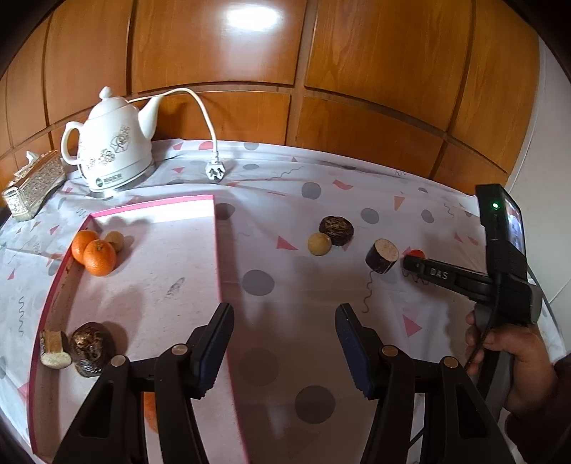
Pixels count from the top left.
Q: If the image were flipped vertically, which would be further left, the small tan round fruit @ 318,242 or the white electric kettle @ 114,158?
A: the white electric kettle
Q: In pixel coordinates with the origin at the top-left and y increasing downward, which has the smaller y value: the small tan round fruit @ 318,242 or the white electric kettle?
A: the white electric kettle
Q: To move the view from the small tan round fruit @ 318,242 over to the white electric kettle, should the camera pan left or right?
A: left
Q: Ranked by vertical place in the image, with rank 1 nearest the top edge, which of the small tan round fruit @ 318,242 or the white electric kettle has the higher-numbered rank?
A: the small tan round fruit
